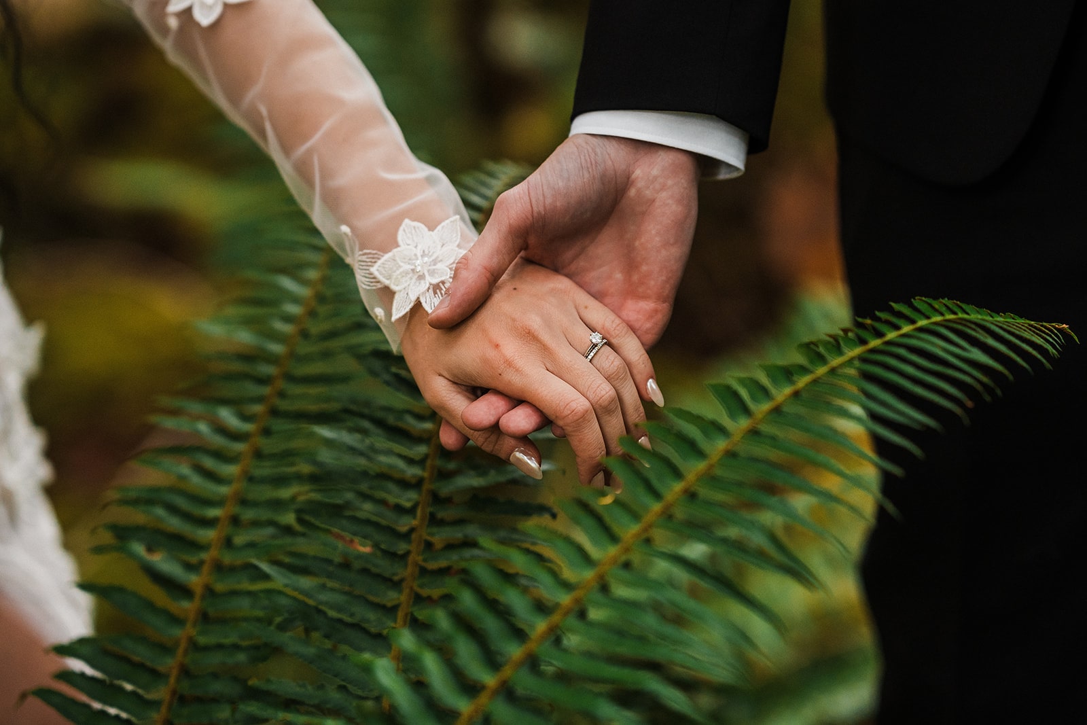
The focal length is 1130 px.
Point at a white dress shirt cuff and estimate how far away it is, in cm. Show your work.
Location: (674, 135)
Endpoints: (579, 115), (746, 150)
Size in pixels = √((746 − 579)² + (150 − 115)²) = 171 px
True size ≈ 10.0 cm
Distance from the camera = focal length × true size ÷ size in pixels = 1130 × 10.0 ÷ 171 = 66.1 cm
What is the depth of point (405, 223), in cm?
65.1
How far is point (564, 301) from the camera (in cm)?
64.4
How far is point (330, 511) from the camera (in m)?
0.608
